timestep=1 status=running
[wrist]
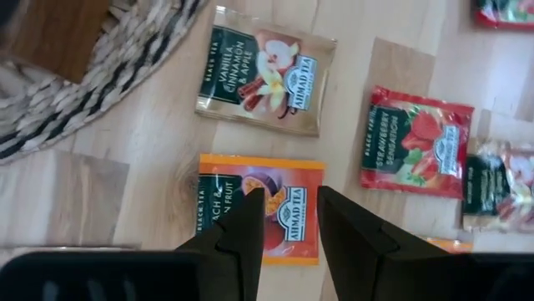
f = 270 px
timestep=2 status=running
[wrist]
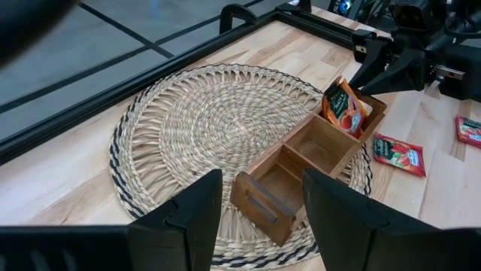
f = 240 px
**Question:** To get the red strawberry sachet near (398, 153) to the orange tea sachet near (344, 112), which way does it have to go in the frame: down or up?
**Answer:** up

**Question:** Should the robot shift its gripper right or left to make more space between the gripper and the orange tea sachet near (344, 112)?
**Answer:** left

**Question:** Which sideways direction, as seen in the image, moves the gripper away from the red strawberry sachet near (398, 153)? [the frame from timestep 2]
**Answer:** left

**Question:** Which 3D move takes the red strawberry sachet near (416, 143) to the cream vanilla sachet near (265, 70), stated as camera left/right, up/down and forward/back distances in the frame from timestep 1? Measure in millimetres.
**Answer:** left 101 mm, up 43 mm, back 17 mm

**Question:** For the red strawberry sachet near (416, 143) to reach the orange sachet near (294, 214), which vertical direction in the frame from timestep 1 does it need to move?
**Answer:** down

